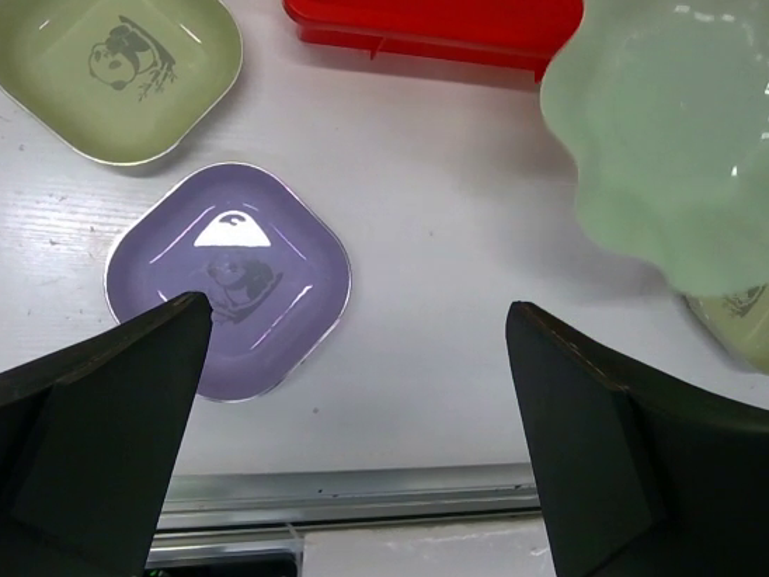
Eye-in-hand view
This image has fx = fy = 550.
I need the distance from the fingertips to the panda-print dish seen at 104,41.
approximately 13.7in
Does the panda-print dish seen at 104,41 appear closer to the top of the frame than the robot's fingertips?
yes
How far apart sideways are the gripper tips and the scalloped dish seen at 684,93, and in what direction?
7.4in to the right
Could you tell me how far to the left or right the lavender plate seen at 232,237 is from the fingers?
4.0in to the left
